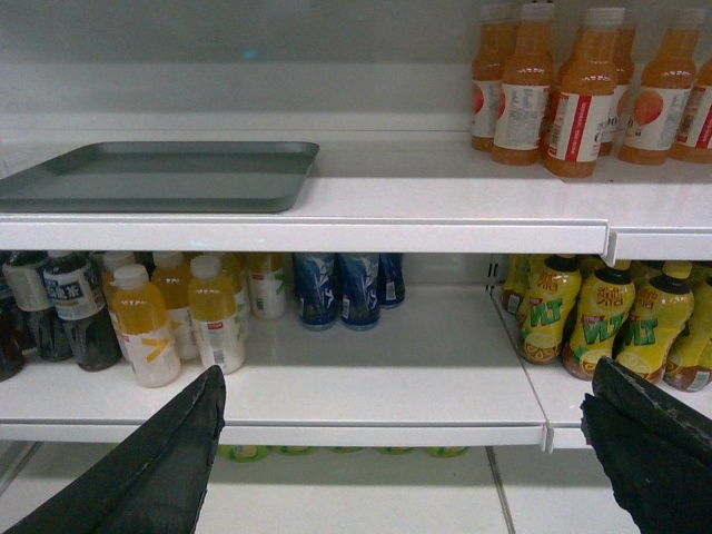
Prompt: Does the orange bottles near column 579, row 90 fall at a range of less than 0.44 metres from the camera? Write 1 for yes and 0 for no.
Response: 0

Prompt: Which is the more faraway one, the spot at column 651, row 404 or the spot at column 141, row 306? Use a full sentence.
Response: In this photo, of the spot at column 651, row 404 and the spot at column 141, row 306, the more distant one is the spot at column 141, row 306.

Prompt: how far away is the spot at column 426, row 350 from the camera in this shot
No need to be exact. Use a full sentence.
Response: The depth of the spot at column 426, row 350 is 0.74 metres.

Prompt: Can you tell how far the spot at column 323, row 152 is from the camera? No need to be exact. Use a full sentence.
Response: Relative to the camera, the spot at column 323, row 152 sits at a depth of 0.68 metres.

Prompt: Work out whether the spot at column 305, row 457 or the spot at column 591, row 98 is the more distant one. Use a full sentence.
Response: Of the spot at column 305, row 457 and the spot at column 591, row 98, the one with the larger depth is the spot at column 305, row 457.

